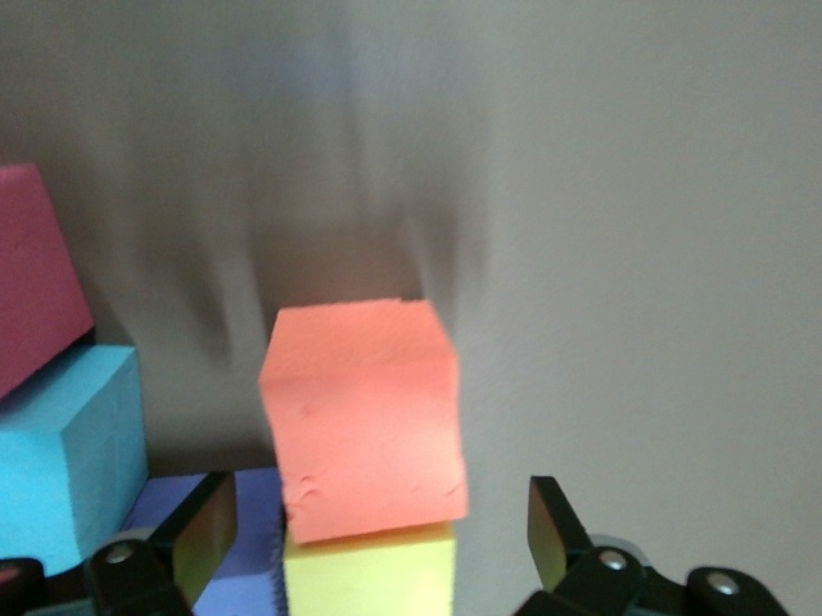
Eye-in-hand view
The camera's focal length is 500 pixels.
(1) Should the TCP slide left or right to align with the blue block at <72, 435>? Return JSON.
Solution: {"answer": "left"}
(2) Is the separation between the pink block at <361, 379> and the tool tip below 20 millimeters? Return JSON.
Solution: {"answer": false}
